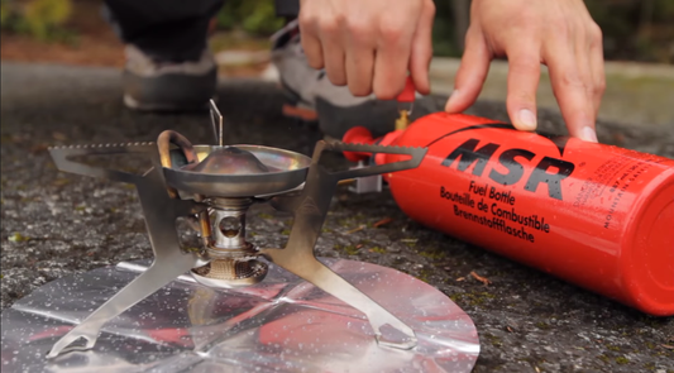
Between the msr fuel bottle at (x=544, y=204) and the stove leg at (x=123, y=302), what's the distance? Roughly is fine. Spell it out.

twenty-four centimetres

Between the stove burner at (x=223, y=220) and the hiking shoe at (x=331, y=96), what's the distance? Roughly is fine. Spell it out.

thirty-eight centimetres

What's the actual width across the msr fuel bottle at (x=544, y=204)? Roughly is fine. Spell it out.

eight centimetres

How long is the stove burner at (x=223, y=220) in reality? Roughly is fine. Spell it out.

eighteen centimetres

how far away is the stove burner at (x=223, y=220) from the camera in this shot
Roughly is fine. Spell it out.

fifty-two centimetres

